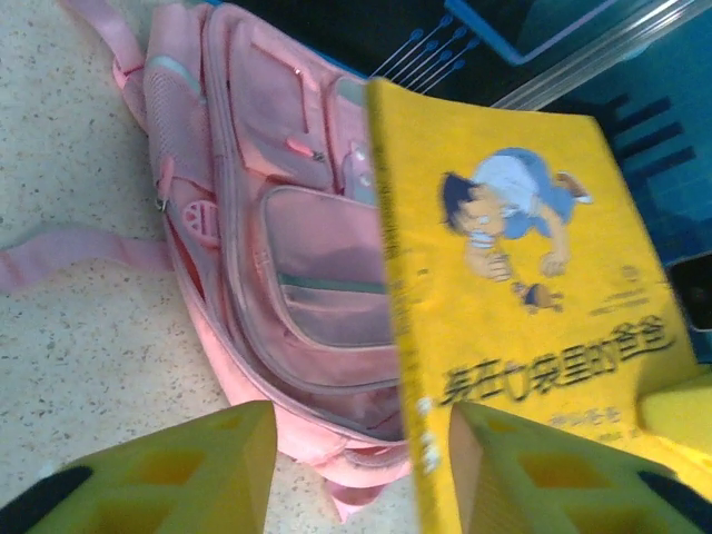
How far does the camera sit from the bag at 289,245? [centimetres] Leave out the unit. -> 34
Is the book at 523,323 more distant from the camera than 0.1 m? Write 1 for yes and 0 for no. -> 1
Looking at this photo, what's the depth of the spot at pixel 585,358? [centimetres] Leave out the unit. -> 19
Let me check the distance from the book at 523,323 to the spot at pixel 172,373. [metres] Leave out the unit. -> 0.24
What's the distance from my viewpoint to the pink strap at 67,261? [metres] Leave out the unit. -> 0.28
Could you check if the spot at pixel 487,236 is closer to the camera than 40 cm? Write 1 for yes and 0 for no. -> 1
